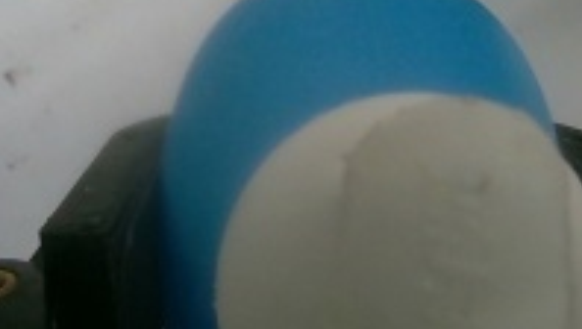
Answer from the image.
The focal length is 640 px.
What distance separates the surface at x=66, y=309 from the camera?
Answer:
The depth is 7.2 centimetres.
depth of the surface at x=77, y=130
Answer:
Its depth is about 30.7 centimetres.
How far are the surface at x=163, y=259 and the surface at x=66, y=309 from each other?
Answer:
Around 1.5 centimetres.
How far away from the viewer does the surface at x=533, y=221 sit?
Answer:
Its depth is about 6.1 centimetres.
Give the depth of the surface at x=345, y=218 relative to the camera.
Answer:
I'd say 6.1 centimetres.
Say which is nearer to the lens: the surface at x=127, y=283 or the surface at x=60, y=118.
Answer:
Pretty sure it's the surface at x=127, y=283.
